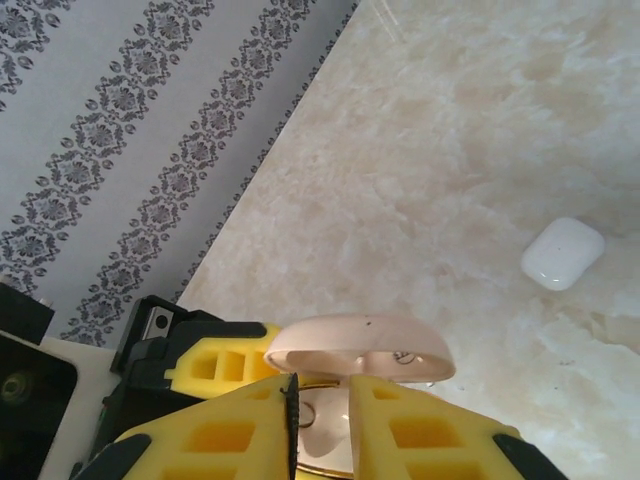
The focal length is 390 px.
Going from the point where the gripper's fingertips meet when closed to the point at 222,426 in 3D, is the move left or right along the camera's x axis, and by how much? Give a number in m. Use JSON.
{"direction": "left", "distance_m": 0.018}

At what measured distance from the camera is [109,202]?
0.58 meters

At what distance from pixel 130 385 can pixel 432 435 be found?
125 mm

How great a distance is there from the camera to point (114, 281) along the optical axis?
0.62 metres

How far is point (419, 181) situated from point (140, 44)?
420mm

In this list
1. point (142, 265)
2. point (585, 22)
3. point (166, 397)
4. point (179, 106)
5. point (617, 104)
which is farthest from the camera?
point (142, 265)

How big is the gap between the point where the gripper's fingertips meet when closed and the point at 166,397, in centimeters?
8.8

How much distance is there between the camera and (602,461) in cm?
26.8

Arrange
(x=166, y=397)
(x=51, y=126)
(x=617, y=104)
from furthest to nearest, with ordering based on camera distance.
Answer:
(x=51, y=126)
(x=617, y=104)
(x=166, y=397)

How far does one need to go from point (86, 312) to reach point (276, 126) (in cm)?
44.3

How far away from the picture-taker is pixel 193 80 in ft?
1.95

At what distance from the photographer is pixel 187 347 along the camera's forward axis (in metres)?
0.14

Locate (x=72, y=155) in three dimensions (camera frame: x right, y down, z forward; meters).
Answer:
(-0.335, -0.120, 0.526)

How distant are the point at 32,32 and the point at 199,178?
0.911 ft

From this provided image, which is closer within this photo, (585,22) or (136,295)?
(585,22)

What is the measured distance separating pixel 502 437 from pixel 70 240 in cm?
63.2

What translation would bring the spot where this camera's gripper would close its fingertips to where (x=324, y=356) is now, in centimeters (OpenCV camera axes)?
(0.1, -0.3, 2.0)

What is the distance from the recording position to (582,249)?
309 millimetres

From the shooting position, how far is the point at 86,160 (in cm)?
53.9

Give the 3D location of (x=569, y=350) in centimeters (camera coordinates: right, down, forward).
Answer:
(19.4, 8.3, 30.3)

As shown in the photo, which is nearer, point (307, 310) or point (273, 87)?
point (307, 310)

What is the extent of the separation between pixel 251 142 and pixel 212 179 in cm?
9.6

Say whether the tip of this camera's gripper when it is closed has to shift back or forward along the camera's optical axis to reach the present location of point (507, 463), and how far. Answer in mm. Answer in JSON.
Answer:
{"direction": "back", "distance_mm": 38}

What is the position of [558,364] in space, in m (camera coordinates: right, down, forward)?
(0.186, 0.094, 0.304)

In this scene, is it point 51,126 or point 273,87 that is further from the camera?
point 273,87

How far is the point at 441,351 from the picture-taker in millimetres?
107

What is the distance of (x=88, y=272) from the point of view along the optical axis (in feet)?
1.94
